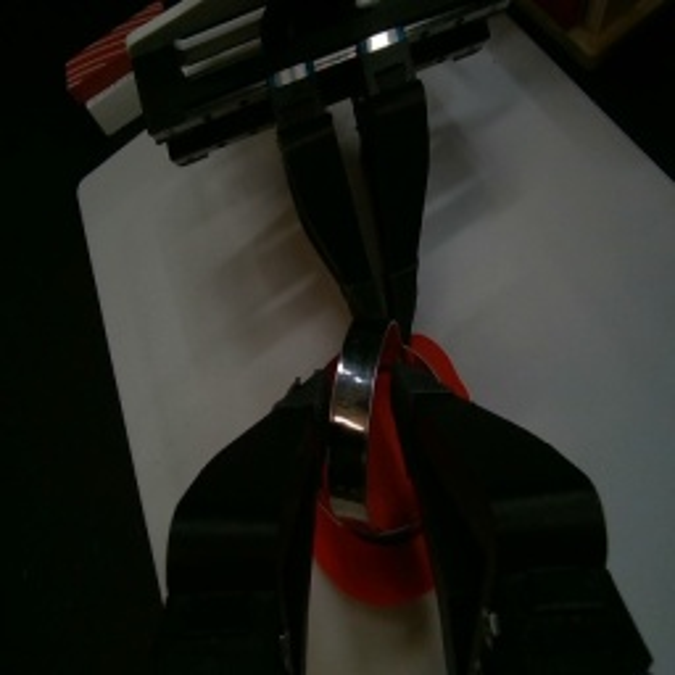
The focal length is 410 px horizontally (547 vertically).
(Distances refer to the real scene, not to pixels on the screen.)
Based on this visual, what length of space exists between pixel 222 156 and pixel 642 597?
0.836ft

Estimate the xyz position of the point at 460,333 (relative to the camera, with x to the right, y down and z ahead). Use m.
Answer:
(0.055, -0.002, 0.182)

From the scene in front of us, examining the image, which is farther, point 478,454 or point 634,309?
point 634,309

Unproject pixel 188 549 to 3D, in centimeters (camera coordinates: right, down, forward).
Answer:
(-2.5, 2.7, 7.0)

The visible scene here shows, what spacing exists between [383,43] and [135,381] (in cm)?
16.9

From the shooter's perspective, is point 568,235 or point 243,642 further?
point 568,235

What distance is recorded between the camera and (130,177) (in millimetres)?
267

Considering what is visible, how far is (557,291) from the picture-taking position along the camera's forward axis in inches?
6.99

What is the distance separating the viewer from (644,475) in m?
0.15

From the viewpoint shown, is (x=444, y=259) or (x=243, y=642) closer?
(x=243, y=642)

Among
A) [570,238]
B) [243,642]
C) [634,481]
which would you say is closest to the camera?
[243,642]

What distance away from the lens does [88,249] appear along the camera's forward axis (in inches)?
10.05

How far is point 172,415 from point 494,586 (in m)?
0.17

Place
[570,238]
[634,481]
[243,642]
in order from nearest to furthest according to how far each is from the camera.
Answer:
[243,642] < [634,481] < [570,238]

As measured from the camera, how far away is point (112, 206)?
0.859ft

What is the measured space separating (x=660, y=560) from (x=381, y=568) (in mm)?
95

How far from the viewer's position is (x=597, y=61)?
0.20 m

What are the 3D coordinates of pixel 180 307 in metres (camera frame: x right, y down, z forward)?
(-0.083, -0.013, 0.223)

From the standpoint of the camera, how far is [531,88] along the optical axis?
8.44 inches

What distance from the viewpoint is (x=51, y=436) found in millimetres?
217

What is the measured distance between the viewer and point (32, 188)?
28.8cm

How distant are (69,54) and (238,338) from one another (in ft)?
0.89

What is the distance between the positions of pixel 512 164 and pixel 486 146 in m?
0.02
